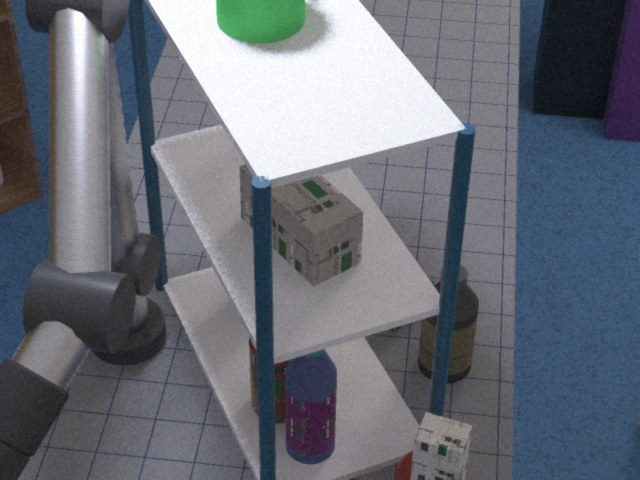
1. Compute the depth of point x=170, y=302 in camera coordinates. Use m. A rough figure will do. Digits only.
1.6
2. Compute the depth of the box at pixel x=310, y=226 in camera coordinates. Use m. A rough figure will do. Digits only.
1.3
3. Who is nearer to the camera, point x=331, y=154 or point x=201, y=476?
point x=331, y=154
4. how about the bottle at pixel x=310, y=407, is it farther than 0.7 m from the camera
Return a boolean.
true
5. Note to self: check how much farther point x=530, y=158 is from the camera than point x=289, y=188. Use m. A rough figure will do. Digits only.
2.0
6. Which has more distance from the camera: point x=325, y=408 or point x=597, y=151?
point x=597, y=151
